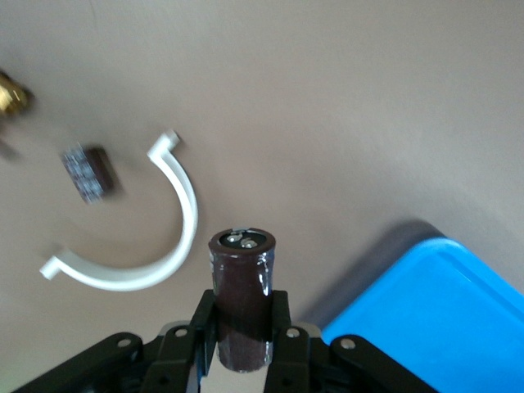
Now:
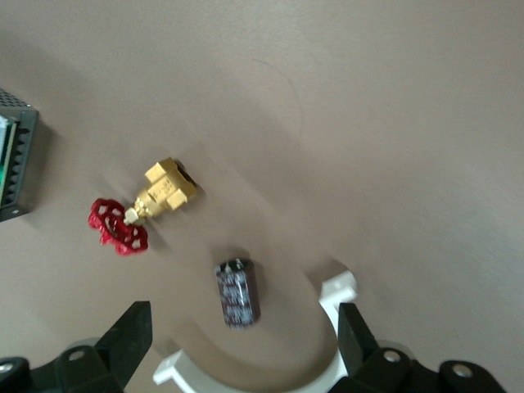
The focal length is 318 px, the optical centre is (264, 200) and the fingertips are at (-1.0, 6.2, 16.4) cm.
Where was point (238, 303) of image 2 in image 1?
[84, 175]
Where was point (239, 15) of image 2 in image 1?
out of view
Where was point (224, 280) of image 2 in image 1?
[67, 161]
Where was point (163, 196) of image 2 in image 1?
out of view
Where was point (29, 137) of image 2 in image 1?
out of view
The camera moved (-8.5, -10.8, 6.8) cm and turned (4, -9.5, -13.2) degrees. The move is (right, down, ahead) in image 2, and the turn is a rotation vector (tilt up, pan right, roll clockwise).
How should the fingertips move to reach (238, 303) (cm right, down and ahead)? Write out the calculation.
Same point in image 1: (84, 175)
Lens distortion: small
With the camera's turn undone = (84, 175) rotated by (-4, 9.5, 13.2) degrees = (156, 167)
Parallax in y = 167 - 303 = -136 px
Pixels from centre = 167 - 200 = -33 px
Depth = (focal length * move down - pixels from centre * move ahead) / parallax = (318 * (-10.8) - (-33) * 6.8) / (-136) = (-3434.4 - (-224.4)) / (-136) = -3210 / (-136) = 23.6 cm
Right of the camera = (x - centre x) * depth / focal length = (238 - 264) * 23.6 / 318 = -1.9 cm
Down from the camera = (y - centre y) * depth / focal length = (303 - 200) * 23.6 / 318 = 7.6 cm
Offset = (right, down, depth) - fingertips = (-1.9, 7.6, 23.6) - (-1.0, 6.2, 16.4) = (-0.9, 1.4, 7.2) cm
Between the fingers? no
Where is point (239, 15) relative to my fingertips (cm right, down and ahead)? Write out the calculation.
Same point in image 1: out of view, so can't triangulate
Depth by eye ≈ 20.9 cm
Right of the camera = (x - centre x) * depth / focal length = (239 - 264) * 20.9 / 318 = -1.6 cm
Down from the camera = (y - centre y) * depth / focal length = (15 - 200) * 20.9 / 318 = -12.2 cm
Offset = (right, down, depth) - fingertips = (-1.6, -12.2, 20.9) - (-1.0, 6.2, 16.4) = (-0.6, -18.4, 4.5) cm
Between the fingers? no
